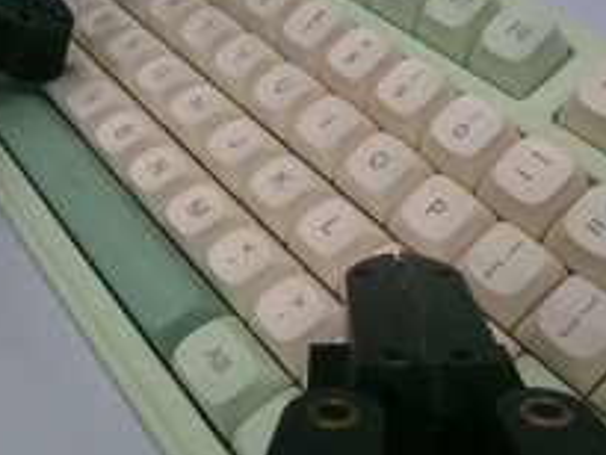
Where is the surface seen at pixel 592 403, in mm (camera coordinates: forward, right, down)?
(114, 54, 32)

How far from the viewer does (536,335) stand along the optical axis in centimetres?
11.9

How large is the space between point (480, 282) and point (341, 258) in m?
0.03

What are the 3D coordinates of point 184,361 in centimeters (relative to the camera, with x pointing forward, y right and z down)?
(13.5, -2.4, 2.8)

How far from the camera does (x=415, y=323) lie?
8.0cm

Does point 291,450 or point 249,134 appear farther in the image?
point 249,134

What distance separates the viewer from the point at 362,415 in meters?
0.07

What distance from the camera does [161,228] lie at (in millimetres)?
164

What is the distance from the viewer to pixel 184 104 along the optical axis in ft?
0.58

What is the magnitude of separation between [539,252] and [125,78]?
0.424ft

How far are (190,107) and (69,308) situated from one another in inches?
2.39

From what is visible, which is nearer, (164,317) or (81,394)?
(164,317)

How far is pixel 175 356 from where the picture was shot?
0.14 meters

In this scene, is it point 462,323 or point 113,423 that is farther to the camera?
point 113,423

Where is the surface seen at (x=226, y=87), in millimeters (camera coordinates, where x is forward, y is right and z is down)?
(182, -21, -39)

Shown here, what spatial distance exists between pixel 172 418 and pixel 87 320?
0.04m

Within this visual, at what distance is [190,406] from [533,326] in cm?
7.1

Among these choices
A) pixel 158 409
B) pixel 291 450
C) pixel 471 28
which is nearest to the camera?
pixel 291 450

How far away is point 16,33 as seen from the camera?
0.579 ft

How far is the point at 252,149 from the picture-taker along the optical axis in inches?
6.36

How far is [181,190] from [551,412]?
11.6cm

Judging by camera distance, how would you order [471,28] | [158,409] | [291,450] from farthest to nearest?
[471,28]
[158,409]
[291,450]

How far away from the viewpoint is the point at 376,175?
0.15 metres
